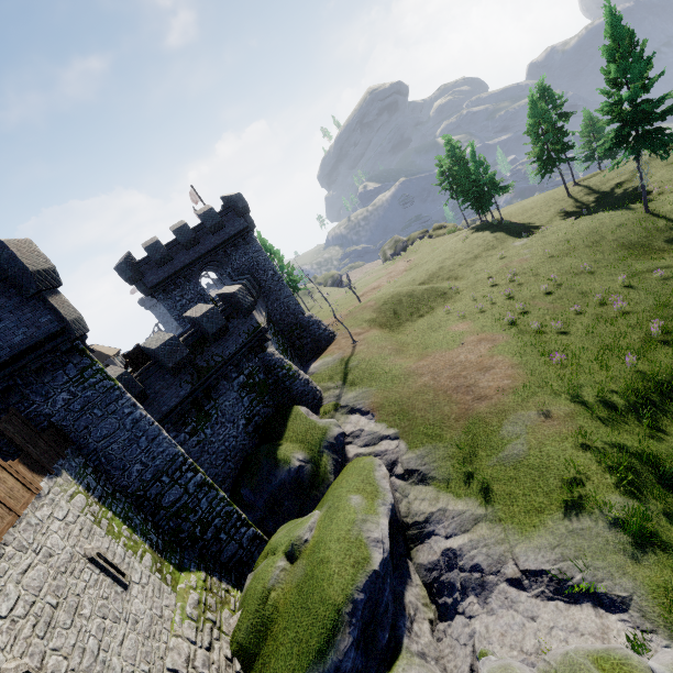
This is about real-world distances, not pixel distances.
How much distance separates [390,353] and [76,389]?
19.3 metres

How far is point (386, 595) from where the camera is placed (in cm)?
1138

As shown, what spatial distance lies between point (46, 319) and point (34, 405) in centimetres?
287

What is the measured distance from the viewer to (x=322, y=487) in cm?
1858

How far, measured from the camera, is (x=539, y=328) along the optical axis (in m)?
21.6

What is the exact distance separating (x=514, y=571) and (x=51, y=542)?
42.2 ft

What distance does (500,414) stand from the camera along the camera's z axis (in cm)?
1584

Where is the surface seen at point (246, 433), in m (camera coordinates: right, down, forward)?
(-5.71, 6.20, 22.50)

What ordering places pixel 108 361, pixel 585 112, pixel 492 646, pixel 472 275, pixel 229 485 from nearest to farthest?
pixel 492 646 → pixel 229 485 → pixel 472 275 → pixel 585 112 → pixel 108 361

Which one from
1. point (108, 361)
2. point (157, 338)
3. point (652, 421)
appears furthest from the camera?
point (108, 361)

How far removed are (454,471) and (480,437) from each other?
190 cm

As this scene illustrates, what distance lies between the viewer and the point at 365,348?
94.2 feet

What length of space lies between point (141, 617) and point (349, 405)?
49.7ft

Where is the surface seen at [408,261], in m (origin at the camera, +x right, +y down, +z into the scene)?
(11.82, -12.37, 57.60)

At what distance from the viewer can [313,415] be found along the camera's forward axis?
22.7 meters

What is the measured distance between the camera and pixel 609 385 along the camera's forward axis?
15.2 m

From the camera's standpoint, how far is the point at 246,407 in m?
22.8

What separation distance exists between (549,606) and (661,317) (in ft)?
57.6

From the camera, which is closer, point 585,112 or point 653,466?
point 653,466

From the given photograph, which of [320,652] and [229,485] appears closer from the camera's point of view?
[320,652]

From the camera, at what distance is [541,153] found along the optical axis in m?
41.8

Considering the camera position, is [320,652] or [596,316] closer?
[320,652]

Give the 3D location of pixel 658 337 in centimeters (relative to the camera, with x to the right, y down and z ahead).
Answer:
(1657, 2, 1812)
